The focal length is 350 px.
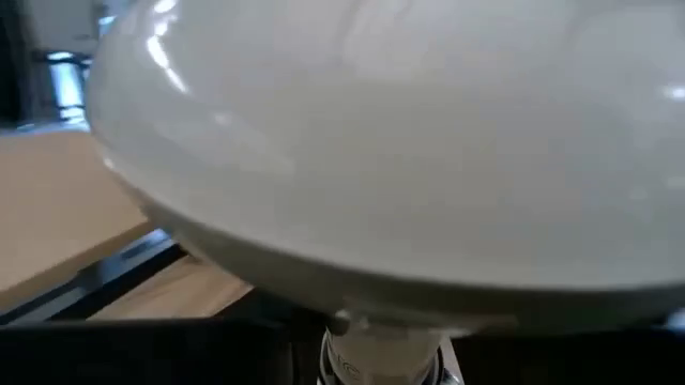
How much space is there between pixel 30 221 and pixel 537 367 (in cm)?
75.9

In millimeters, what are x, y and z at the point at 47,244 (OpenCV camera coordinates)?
(-447, 72, 515)

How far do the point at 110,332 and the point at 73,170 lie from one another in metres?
0.980

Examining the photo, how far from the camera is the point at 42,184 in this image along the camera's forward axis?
712 millimetres

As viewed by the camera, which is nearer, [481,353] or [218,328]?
[218,328]

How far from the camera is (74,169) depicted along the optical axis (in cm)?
80.8

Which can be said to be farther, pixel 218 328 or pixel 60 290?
pixel 60 290

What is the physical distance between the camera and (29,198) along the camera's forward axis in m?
0.649

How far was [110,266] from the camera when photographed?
0.554m

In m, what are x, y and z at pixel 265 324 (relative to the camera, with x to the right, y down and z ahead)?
(-0.013, 0.022, 0.058)

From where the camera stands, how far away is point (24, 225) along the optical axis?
0.558 m

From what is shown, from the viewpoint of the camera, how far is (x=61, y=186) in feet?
2.330

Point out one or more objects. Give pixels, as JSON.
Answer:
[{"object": "frosted dome", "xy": [407, 150]}]

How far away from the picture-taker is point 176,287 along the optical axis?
56.7 cm

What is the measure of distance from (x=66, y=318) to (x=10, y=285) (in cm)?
7.8

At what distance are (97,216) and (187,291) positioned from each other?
0.742ft

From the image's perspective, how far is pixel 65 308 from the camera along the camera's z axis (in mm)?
472
